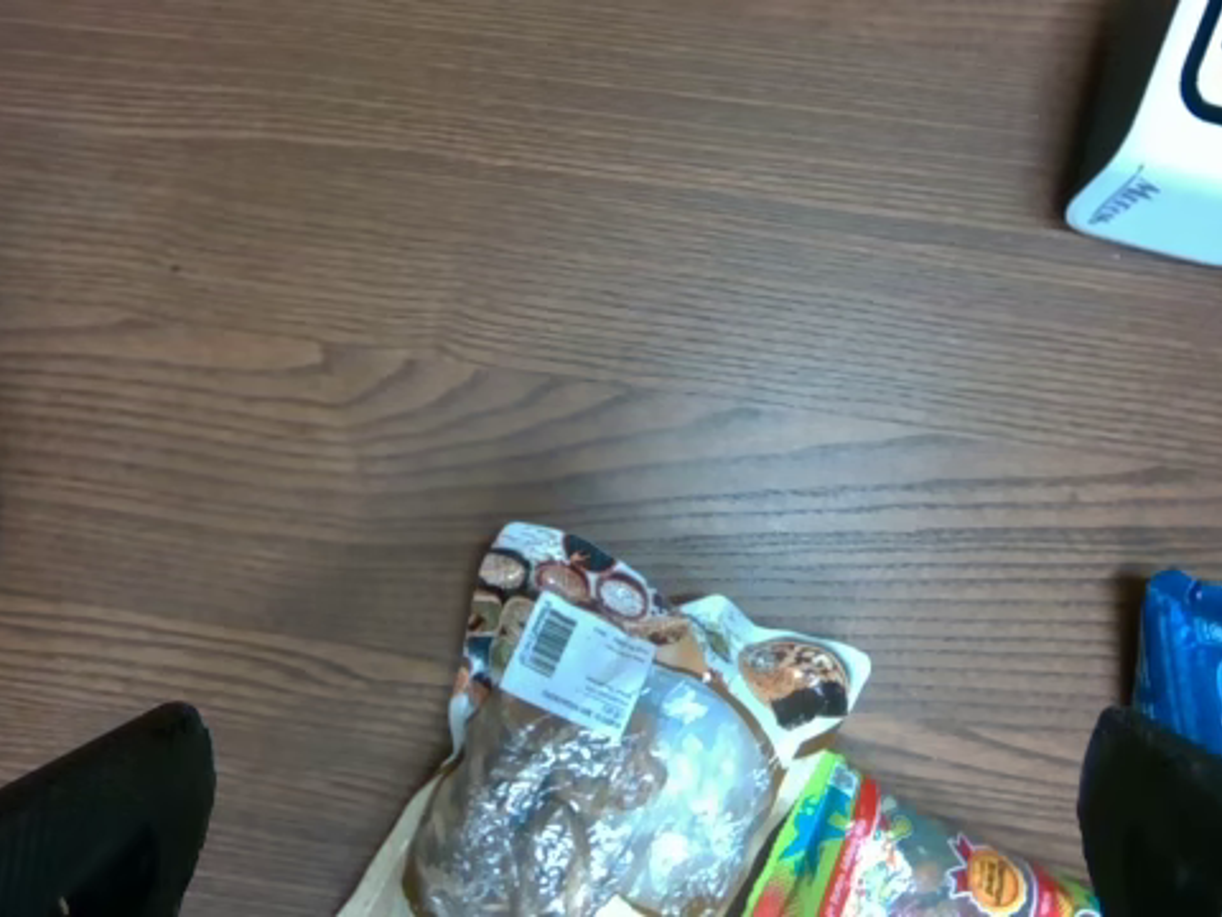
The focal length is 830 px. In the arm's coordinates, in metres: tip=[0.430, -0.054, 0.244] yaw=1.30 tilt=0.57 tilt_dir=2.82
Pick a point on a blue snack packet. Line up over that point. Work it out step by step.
Blue snack packet: pixel (1200, 686)
Spot straight below the gripper: (613, 614)
Offset right in the picture ≈ 0.224 m
Offset up in the picture ≈ -0.025 m
Picture right, in the arm's axes = (cos(yaw), sin(yaw)) = (cos(1.30), sin(1.30)) = (0.267, 0.964)
Picture up, in the arm's axes = (-sin(yaw), cos(yaw)) = (-0.964, 0.267)
Move = offset right * picture right + offset up * picture up = 0.224 * (0.267, 0.964) + (-0.025) * (-0.964, 0.267) = (0.084, 0.209) m
Goal = tip + move = (0.430, -0.054) + (0.084, 0.209) = (0.514, 0.155) m
Distance to move = sqrt(0.084^2 + 0.209^2) = 0.225 m
Already lined up (within 0.02 m)? 0.225 >= 0.02, so no
